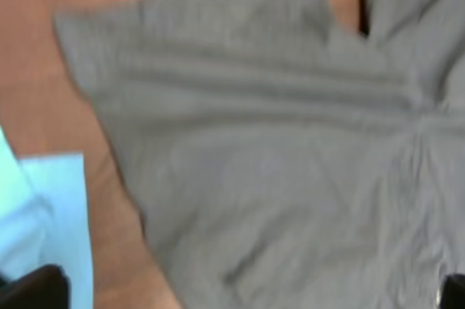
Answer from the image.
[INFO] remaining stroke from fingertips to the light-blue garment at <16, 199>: 0.234 metres
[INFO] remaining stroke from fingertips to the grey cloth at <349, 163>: 0.329 metres
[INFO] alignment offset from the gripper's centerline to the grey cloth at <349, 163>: 0.105 metres right, 0.147 metres down
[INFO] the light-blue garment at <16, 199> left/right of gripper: left
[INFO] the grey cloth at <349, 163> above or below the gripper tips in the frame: above
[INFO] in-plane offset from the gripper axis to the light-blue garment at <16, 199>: 0.219 metres left, 0.133 metres down
